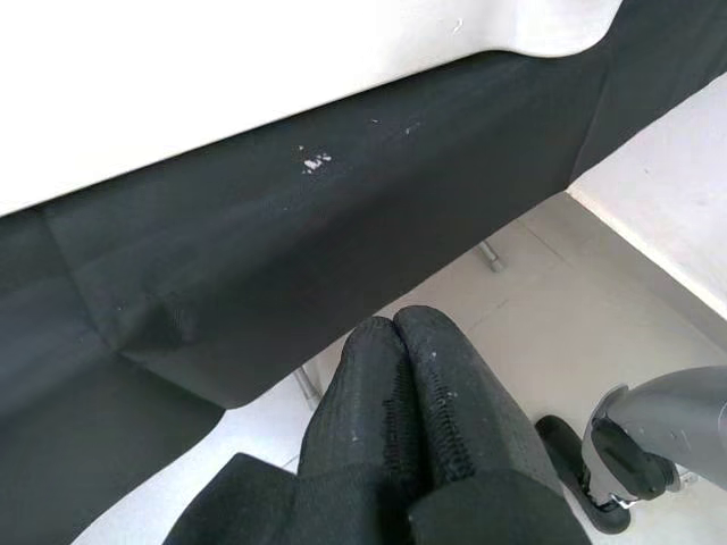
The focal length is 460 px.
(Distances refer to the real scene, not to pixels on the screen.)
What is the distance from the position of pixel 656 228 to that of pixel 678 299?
13.9 cm

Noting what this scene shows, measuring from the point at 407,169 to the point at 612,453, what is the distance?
40.9 cm

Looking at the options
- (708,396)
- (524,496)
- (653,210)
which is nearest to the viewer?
(524,496)

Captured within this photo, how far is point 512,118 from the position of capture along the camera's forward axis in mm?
246

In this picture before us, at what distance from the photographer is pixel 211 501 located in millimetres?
65

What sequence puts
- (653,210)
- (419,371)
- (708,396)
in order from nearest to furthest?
(419,371) < (708,396) < (653,210)

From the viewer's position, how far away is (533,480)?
0.059 m

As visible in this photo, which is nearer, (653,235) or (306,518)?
(306,518)

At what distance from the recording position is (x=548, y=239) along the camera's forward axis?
36.51 inches

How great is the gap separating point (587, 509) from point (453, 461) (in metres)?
0.761

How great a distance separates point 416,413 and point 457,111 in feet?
0.618

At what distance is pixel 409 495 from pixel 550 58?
245 millimetres

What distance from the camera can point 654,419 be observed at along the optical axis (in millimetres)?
406

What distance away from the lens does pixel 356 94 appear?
0.214 m

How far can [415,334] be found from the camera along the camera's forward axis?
3.32 inches

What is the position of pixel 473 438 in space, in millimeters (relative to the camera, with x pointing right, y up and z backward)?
(14, -23, -63)

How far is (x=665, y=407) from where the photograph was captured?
39.5 centimetres

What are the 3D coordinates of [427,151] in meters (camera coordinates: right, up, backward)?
(0.027, 0.058, -0.222)

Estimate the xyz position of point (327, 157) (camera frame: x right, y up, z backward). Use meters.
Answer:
(-0.019, 0.050, -0.202)

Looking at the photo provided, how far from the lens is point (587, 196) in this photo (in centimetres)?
96.2

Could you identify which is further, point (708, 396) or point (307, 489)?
point (708, 396)

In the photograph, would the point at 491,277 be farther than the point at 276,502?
Yes

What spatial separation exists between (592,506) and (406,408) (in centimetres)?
75.2
